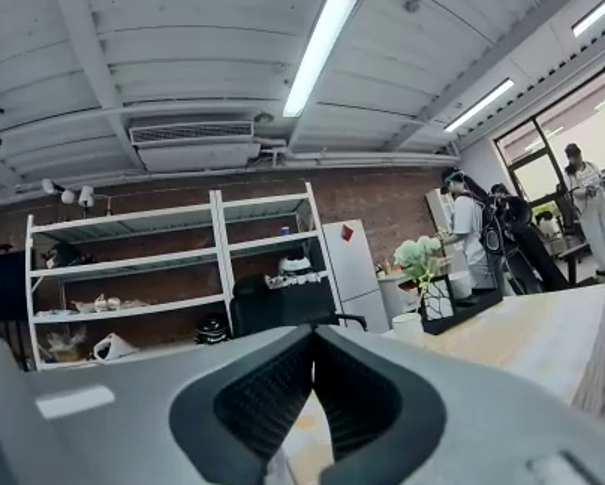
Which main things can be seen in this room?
In view are white shelves, a black office chair, a white fridge-like cabinet, a flower arrangement on a table, ceiling lights, an air-conditioning unit and people.
Which is nearer to the camera, would you say: the spot at (312, 150) or the cup at (408, 321)?
cup at (408, 321)
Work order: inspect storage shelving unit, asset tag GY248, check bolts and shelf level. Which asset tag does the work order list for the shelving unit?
The work order lists asset tag GY248.
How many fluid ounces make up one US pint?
One US pint is made up of 16 US fluid ounces.
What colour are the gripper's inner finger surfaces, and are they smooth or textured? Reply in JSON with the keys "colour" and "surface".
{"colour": "black", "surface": "textured"}
Checking: how far is the spot at (307, 217) from my camera right now in m?
2.79
For the log: distance between the spot at (135, 226) and the cup at (408, 321) in m?
2.55
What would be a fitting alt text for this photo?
A gripper's wide-angle view of a workshop-like room with metal shelves, a table and people standing on the right.
